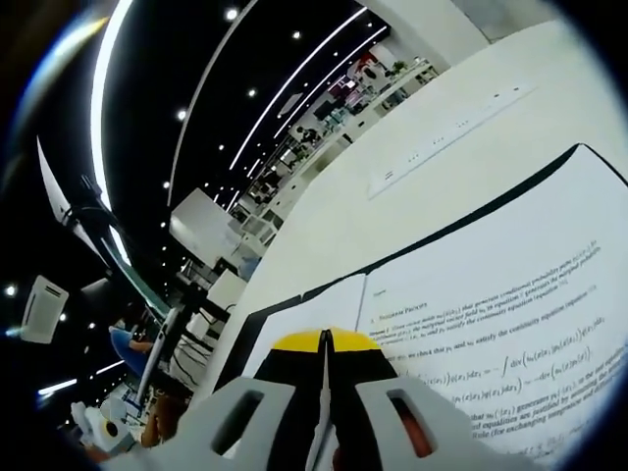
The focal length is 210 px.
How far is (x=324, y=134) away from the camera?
16.197 ft

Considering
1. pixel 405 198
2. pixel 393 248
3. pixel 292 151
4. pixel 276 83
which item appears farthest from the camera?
pixel 292 151

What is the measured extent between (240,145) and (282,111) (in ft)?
5.300

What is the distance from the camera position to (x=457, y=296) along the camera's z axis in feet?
0.277

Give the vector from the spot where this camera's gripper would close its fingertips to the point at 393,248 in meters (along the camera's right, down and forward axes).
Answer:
(0.057, -0.055, 0.042)

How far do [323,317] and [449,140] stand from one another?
9.69 inches

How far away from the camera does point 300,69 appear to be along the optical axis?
367.9 cm

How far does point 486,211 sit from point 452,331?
0.082 meters

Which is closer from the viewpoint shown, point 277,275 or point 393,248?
point 393,248

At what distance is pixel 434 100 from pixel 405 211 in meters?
0.385

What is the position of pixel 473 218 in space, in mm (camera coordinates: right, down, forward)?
(101, -15, 111)

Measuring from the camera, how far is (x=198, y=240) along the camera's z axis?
12.722 ft

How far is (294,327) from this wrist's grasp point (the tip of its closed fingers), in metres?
0.087

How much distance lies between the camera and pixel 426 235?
0.471ft

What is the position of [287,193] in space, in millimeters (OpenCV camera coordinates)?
(-431, -599, 2596)

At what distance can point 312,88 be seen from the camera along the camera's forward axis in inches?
191.82

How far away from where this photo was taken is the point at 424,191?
0.602 ft

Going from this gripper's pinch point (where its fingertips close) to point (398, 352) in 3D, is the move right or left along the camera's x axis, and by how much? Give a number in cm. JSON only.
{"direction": "right", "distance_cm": 3.6}

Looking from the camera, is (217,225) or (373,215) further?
(217,225)

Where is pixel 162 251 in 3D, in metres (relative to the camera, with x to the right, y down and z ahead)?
(-4.317, 0.303, 4.424)

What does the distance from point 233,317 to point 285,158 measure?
5431mm

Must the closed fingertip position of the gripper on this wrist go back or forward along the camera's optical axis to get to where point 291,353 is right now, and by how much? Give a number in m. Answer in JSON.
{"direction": "back", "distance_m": 0.047}

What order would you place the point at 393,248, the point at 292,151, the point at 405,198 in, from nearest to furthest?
the point at 393,248, the point at 405,198, the point at 292,151

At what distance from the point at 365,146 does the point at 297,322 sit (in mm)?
533

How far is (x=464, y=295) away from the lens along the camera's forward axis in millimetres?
81

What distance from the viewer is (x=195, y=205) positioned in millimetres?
4114

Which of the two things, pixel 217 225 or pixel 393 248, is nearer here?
pixel 393 248
